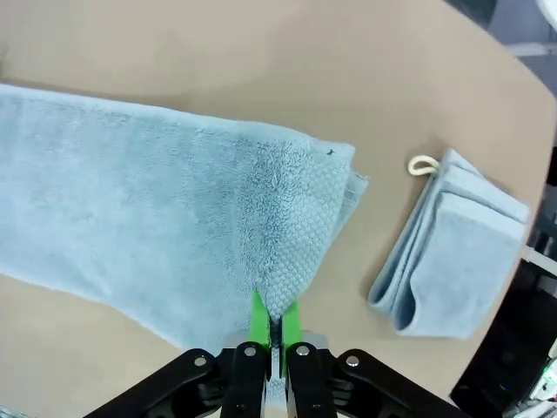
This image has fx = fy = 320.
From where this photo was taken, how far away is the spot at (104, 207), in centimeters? approx. 22 centimeters
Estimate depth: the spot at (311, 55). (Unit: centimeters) approx. 22 centimeters
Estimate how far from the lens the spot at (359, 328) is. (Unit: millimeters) approx. 320 millimeters
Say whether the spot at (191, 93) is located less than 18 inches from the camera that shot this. yes
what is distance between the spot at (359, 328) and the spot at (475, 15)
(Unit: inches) approx. 38 inches
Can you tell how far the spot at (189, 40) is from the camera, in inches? approx. 8 inches
